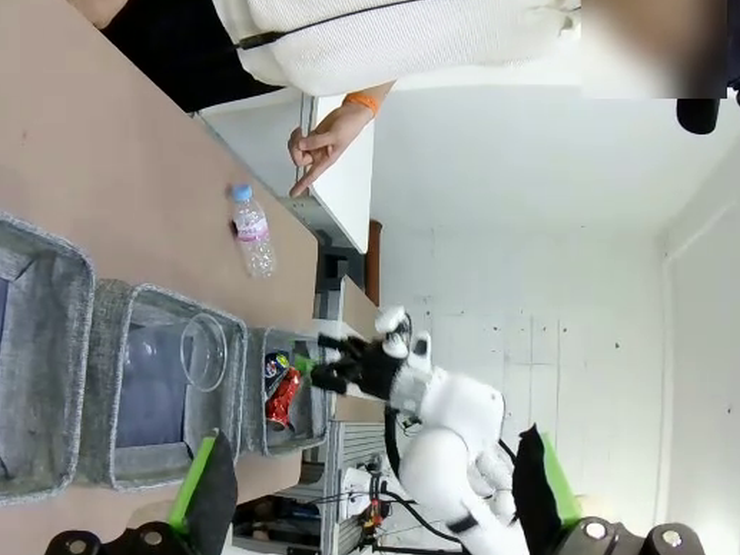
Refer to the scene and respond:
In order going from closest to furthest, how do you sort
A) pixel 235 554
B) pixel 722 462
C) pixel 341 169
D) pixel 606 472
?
pixel 235 554 → pixel 341 169 → pixel 722 462 → pixel 606 472

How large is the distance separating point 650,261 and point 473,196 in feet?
4.689

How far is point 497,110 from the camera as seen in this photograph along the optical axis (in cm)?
236.6

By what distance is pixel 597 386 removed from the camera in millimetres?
3279

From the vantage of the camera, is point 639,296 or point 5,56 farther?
point 639,296

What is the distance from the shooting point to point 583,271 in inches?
137.32

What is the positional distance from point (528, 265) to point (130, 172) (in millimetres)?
3315

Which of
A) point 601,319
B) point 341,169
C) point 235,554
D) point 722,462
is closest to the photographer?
point 235,554

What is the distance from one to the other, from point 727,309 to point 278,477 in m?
2.511

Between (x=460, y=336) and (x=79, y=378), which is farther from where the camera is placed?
(x=460, y=336)

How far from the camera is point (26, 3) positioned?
39.7 centimetres

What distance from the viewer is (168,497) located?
0.653 meters

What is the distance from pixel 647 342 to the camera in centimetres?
326.2

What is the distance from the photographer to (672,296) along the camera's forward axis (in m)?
3.144

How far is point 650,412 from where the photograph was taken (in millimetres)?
3135

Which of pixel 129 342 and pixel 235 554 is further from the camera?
pixel 235 554

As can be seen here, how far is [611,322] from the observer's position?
336.0cm

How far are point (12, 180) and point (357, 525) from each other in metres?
2.110

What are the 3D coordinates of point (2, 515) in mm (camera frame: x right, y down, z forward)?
(-352, 224, 370)

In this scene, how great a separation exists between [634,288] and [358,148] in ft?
8.522

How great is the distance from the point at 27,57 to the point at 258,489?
32.67 inches

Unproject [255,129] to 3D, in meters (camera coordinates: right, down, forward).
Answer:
(-0.532, -0.703, 2.348)

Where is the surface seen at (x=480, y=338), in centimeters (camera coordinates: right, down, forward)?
(77.0, 41.7, 355.3)
